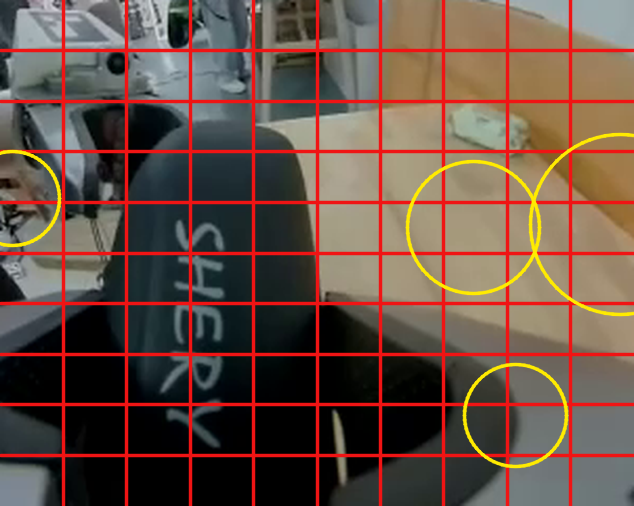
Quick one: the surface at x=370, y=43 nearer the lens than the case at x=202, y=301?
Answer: no
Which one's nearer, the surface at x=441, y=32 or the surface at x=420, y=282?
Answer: the surface at x=420, y=282
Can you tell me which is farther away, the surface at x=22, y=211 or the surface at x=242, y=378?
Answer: the surface at x=22, y=211
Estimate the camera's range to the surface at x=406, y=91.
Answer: 1186 mm
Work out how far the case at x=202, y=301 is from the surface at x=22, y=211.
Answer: 2067 mm
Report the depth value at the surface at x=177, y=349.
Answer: 84 mm
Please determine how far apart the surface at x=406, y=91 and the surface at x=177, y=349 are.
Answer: 1343 mm
